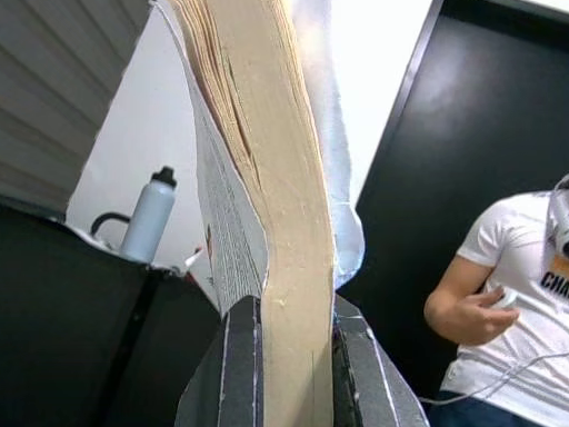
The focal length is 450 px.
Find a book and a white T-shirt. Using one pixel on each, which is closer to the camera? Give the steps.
Book: at (260, 184), depth ≈ 9.2 cm
White T-shirt: at (559, 394), depth ≈ 93.4 cm
Comparison: 9.2 < 93.4
Answer: book
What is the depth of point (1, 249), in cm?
93.2
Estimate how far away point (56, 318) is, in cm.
91.6
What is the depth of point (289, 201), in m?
0.091
